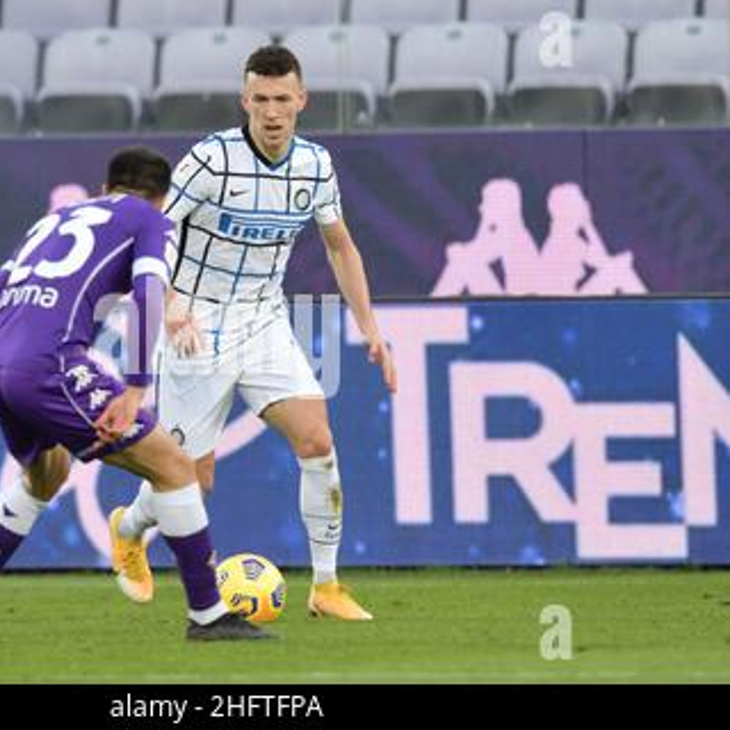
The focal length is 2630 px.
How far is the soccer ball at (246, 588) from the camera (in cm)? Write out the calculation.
Opposite edges: (252, 553), (252, 621)
True size ≈ 26.9 cm
Apparent size = 621 − 553 = 68 px
Distance from the camera = focal length × true size ÷ apparent size = 2630 × 26.9 ÷ 68 = 1040.4 cm
